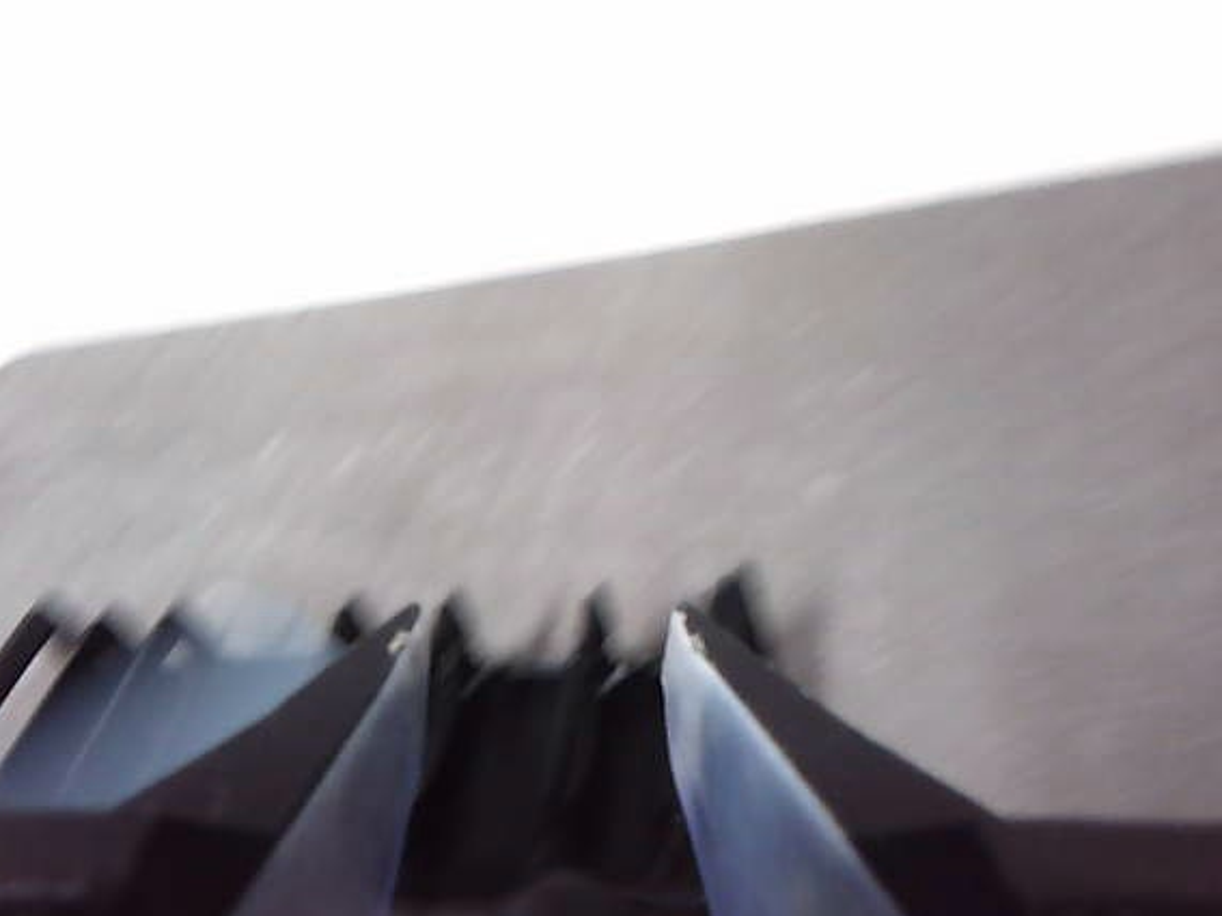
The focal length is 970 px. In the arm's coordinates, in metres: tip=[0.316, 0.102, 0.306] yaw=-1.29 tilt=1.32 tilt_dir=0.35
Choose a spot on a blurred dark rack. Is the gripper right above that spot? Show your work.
Blurred dark rack: pixel (514, 714)
Going straight down, the gripper lands: below the image
Gap right in the image ≈ -0.091 m
Gap up in the image ≈ 0.211 m
Image right, in the arm's axes = (cos(yaw), sin(yaw)) = (cos(-1.29), sin(-1.29)) = (0.277, -0.961)
Image up, in the arm's axes = (-sin(yaw), cos(yaw)) = (0.961, 0.277)
Move = gap right × image right + gap up × image up = -0.091 × (0.277, -0.961) + 0.211 × (0.961, 0.277) = (0.178, 0.146) m
Target = tip + move = (0.316, 0.102) + (0.178, 0.146) = (0.494, 0.248) m
Length of the move = √(0.178² + 0.146²) = 0.230 m
Lined up (within 0.02 m)? 0.230 ≥ 0.02, so no
